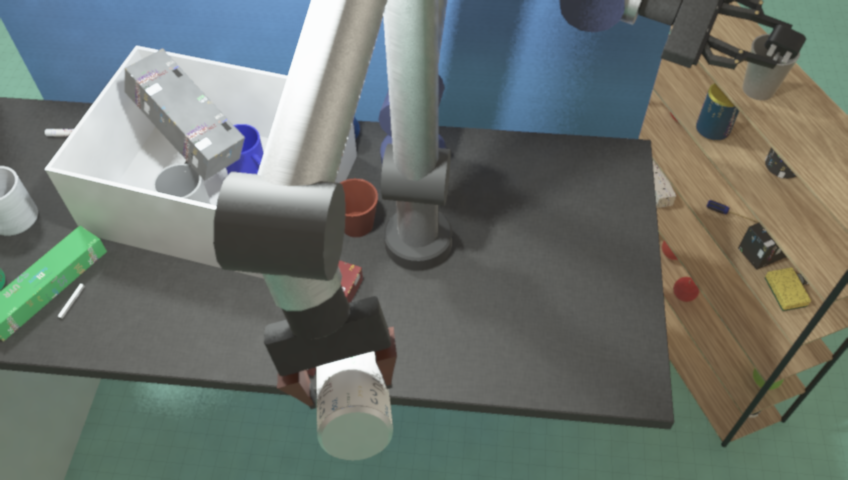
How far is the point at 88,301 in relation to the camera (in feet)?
4.417

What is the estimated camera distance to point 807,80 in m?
1.630

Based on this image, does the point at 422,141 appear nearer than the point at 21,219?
Yes

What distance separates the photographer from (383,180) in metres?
1.226

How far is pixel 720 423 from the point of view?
6.877 ft

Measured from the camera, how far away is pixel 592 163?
1510 millimetres

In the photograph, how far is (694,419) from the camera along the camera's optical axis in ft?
6.924

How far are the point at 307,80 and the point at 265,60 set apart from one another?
0.986 meters

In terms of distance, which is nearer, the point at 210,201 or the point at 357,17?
the point at 357,17

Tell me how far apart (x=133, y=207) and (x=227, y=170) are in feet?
0.719

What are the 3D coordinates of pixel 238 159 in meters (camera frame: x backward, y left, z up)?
(-1.438, 0.324, 0.141)

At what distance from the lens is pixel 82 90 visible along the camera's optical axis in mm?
1783

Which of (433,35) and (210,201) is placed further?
(210,201)

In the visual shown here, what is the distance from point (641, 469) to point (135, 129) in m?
1.418

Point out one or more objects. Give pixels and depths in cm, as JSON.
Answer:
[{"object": "box", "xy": [183, 114], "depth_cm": 131.9}, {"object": "charger", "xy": [784, 43], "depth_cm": 111.8}]

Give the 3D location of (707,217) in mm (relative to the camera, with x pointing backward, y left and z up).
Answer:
(-1853, -639, 51)

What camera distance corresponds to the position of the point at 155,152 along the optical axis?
1534 millimetres

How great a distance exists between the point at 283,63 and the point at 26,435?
101.9 centimetres
